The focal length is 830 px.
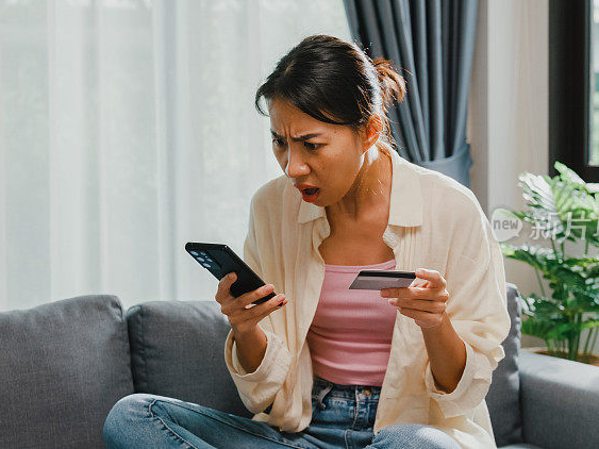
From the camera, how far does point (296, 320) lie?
1.78 metres

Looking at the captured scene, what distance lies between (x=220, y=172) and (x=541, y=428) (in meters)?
1.17

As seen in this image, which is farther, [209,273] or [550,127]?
[550,127]

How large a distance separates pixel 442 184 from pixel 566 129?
1.45 meters

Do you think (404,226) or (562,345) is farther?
(562,345)

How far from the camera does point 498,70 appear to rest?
2893mm

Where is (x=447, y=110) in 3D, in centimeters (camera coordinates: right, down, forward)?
(51, -39, 284)

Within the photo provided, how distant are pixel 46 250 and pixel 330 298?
0.96m

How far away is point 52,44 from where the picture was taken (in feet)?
7.42

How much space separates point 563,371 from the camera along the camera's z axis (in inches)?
85.5

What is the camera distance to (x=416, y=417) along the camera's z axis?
5.58 ft

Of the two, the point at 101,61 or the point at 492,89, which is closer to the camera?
the point at 101,61

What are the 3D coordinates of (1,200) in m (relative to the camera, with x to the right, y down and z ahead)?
(-0.80, -0.06, 2.24)

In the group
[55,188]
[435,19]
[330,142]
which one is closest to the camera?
[330,142]

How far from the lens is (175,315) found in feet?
6.86

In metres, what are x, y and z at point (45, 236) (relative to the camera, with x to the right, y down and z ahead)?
(-0.71, 0.03, 2.31)

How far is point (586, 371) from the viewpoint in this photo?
214 centimetres

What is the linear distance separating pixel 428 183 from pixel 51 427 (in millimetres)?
1009

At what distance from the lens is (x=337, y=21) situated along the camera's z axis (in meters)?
2.70

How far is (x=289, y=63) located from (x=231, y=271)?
1.39 feet

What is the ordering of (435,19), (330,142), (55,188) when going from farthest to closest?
(435,19) → (55,188) → (330,142)

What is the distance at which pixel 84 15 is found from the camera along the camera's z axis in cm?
233

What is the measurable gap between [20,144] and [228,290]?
1.02 m
